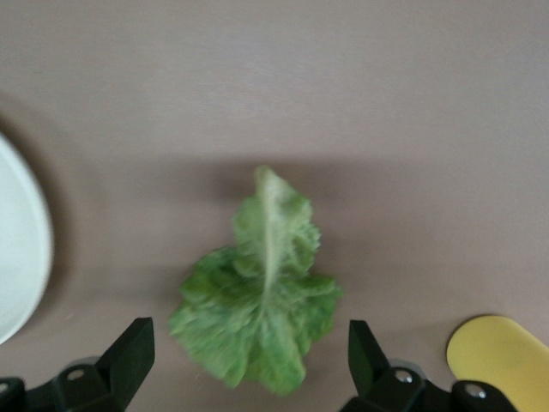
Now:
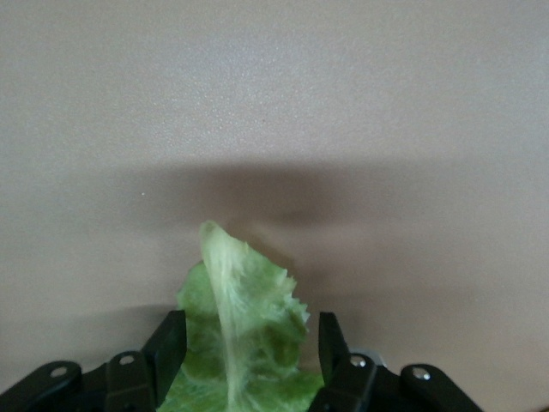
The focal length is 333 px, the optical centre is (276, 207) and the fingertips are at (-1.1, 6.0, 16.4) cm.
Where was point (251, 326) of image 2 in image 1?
[284, 237]
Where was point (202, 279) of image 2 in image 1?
[252, 207]
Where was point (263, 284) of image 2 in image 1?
[294, 209]
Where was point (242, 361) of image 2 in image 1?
[276, 260]
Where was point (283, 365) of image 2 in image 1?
[302, 265]
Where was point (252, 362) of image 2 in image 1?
[282, 262]
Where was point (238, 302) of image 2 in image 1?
[278, 219]
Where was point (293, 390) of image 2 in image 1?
[307, 284]
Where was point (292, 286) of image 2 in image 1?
[310, 214]
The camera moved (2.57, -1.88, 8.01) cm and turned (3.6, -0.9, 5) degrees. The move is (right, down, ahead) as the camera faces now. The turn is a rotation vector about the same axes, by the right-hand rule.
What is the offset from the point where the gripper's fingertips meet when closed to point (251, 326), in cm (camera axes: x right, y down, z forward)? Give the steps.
Match in image 1: (284, 237)
Lens distortion: small
Without the rotation = (284, 237) rotated by (-3.6, 0.9, -5) degrees = (293, 257)
Shift in y = 257 - 326 = -69 px
Pixels from centre = 257 - 207 = 50 px
Depth = (focal length * move down - pixels from centre * move ahead) / shift = (333 * (-1.88) - 50 * 8.01) / (-69) = (-626.04 - 400.5) / (-69) = -1026.54 / (-69) = 14.9 cm
Right of the camera = (x - centre x) * depth / focal length = (251 - 276) * 14.9 / 333 = -1.1 cm
Down from the camera = (y - centre y) * depth / focal length = (326 - 207) * 14.9 / 333 = 5.3 cm
Offset = (right, down, depth) - fingertips = (-1.1, 5.3, 14.9) - (-1.1, 6.0, 16.4) = (0.0, -0.7, -1.5) cm
If I closed now, would that point be between the fingertips? yes
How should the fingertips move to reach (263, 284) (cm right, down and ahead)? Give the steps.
Match in image 1: (294, 209)
Lens distortion: small
Without the rotation = (294, 209) rotated by (-3.6, 0.9, -5) degrees = (300, 228)
Shift in y = 228 - 284 = -56 px
Pixels from centre = 228 - 207 = 21 px
Depth = (focal length * move down - pixels from centre * move ahead) / shift = (333 * (-1.88) - 21 * 8.01) / (-56) = (-626.04 - 168.21) / (-56) = -794.25 / (-56) = 14.2 cm
Right of the camera = (x - centre x) * depth / focal length = (263 - 276) * 14.2 / 333 = -0.6 cm
Down from the camera = (y - centre y) * depth / focal length = (284 - 207) * 14.2 / 333 = 3.3 cm
Offset = (right, down, depth) - fingertips = (-0.6, 3.3, 14.2) - (-1.1, 6.0, 16.4) = (0.5, -2.7, -2.2) cm
If I closed now, would that point be between the fingertips? no
